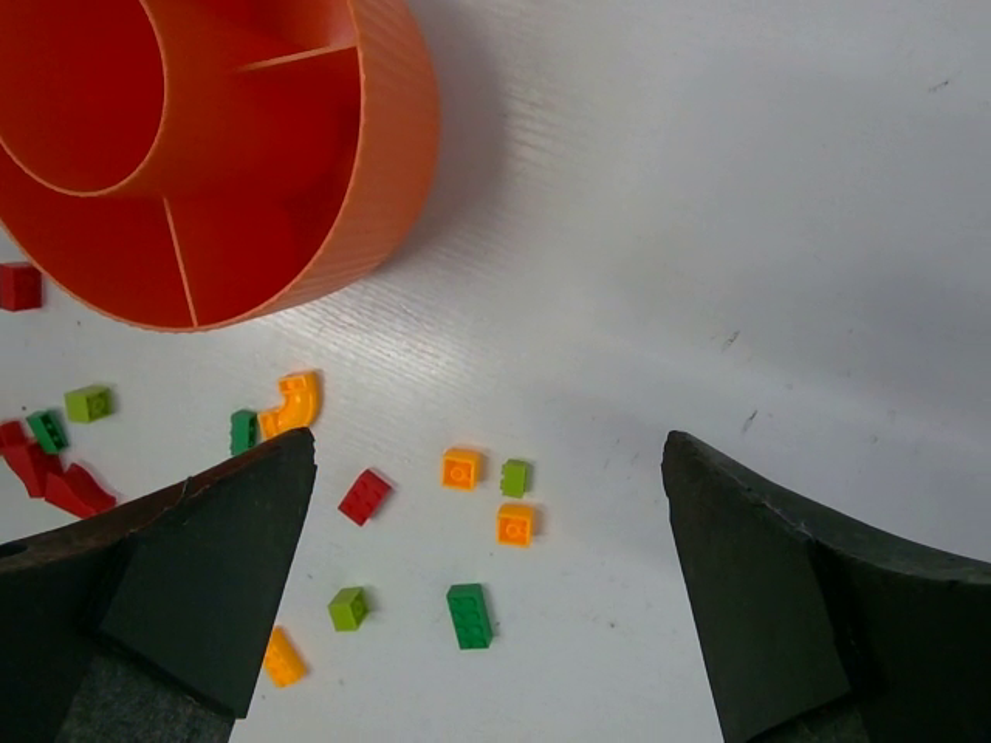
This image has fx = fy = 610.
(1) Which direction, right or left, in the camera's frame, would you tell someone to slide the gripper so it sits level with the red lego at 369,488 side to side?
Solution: left
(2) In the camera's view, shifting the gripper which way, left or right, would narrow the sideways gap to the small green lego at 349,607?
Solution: left
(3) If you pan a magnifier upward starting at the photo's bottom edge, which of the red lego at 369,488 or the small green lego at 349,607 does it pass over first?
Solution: the small green lego
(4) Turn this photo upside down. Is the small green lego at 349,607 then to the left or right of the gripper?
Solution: right
